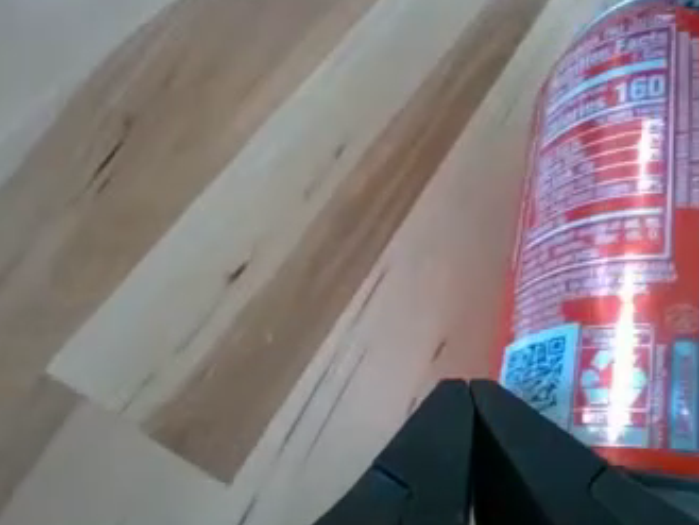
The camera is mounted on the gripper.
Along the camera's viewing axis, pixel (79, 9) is 19.0cm out.
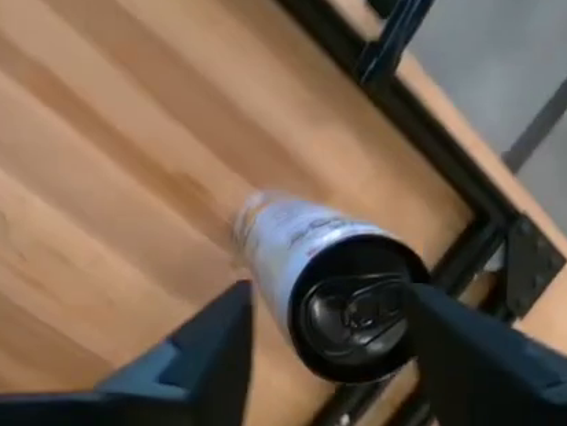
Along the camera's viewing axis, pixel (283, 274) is 16.4cm out.
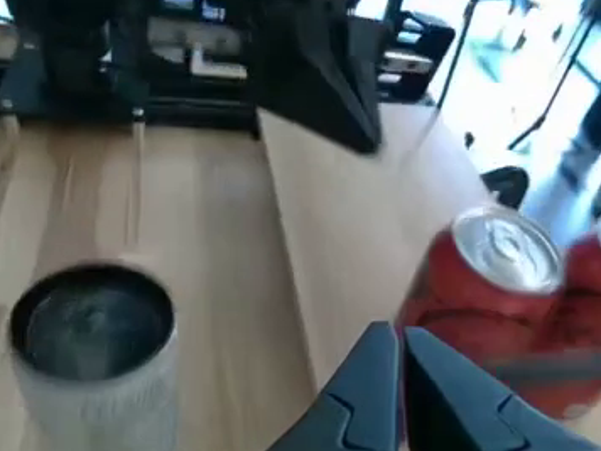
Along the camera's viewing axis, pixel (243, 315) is 40.5cm out.
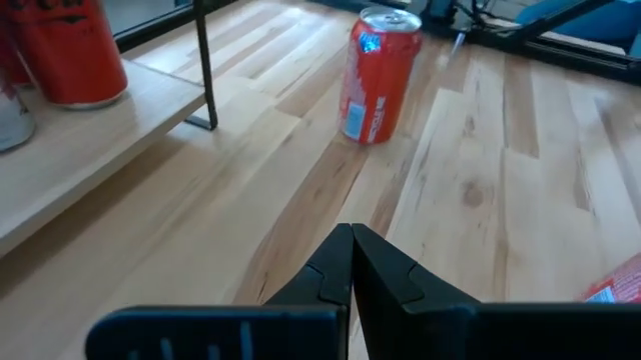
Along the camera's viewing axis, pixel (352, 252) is 8.3cm out.
